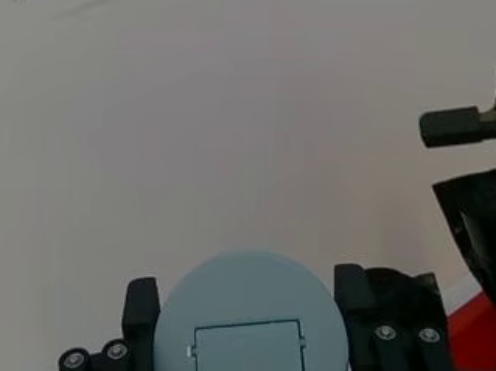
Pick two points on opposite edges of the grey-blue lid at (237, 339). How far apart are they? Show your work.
Actual size: about 5.1 cm
Edges: (154, 347), (344, 331)
Size in the image = sqrt((344 - 154)^2 + (347 - 331)^2) = 191 px
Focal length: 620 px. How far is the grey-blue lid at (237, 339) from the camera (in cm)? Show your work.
Distance = focal length * actual size / size in the image = 620 * 5.1 / 191 = 16.6 cm
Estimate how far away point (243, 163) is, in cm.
43.9
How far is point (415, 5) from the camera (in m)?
0.469
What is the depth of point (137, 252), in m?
0.422
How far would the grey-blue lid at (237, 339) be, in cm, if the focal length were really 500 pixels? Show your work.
Distance = focal length * actual size / size in the image = 500 * 5.1 / 191 = 13.4 cm
